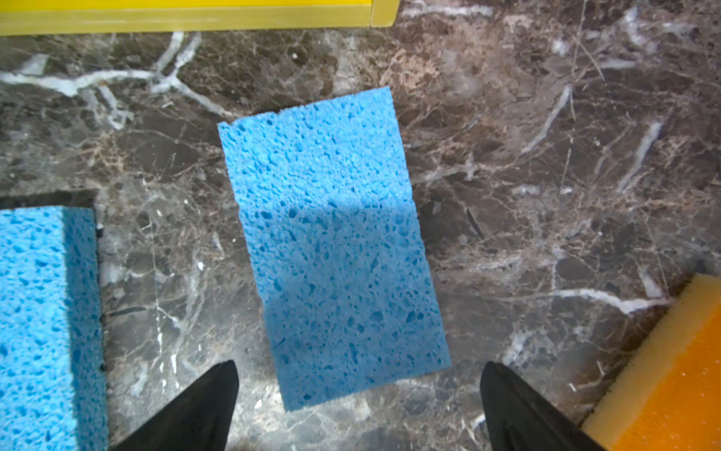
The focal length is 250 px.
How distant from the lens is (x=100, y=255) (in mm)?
120

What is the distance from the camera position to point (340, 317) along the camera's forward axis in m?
0.11

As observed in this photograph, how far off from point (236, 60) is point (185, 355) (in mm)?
137

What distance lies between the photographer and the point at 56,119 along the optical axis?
0.12 metres

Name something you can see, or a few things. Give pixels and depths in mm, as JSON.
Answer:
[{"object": "blue sponge", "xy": [331, 241], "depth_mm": 107}]

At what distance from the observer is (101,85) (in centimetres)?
12.0

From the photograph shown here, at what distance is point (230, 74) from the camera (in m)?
0.12

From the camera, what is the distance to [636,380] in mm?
127

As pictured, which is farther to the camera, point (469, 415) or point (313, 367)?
point (469, 415)

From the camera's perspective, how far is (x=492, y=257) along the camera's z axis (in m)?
0.13

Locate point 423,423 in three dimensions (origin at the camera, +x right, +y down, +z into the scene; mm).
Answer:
(34, 91, 129)

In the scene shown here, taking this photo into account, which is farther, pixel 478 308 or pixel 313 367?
pixel 478 308

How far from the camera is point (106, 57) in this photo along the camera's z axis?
120 millimetres

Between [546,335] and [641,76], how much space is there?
0.14 meters

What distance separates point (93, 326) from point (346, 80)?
162 millimetres

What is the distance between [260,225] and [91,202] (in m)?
0.09

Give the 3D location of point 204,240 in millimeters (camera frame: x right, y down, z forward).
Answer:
(-74, 3, 123)
